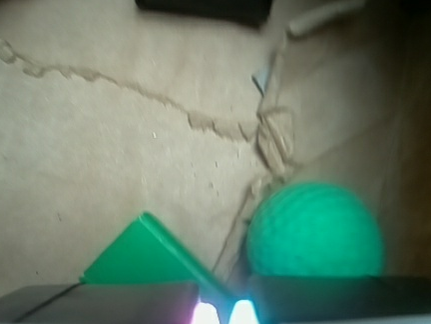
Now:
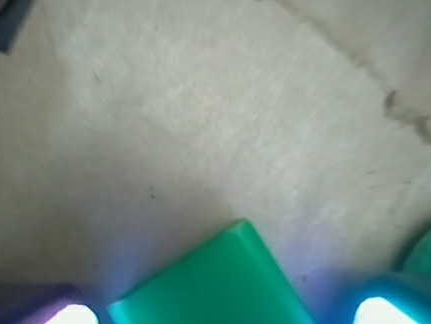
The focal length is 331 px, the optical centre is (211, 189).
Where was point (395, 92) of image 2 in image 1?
[192, 112]
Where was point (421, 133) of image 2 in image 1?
[215, 132]
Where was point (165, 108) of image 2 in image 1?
[52, 163]
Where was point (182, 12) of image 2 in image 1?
[46, 103]
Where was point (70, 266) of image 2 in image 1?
[20, 276]
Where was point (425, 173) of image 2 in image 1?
[226, 155]
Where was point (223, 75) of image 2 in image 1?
[83, 133]
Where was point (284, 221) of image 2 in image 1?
[146, 209]
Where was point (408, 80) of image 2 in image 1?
[199, 102]
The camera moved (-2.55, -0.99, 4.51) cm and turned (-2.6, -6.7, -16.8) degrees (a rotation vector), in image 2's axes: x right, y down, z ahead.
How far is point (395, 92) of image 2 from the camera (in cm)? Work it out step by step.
Match in image 1: (192, 112)
Lens distortion: too large to triangulate
Depth by eye ≈ 7.2 cm
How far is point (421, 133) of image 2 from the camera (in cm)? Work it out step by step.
Match in image 1: (215, 132)
Lens distortion: too large to triangulate
Depth by eye ≈ 7.2 cm
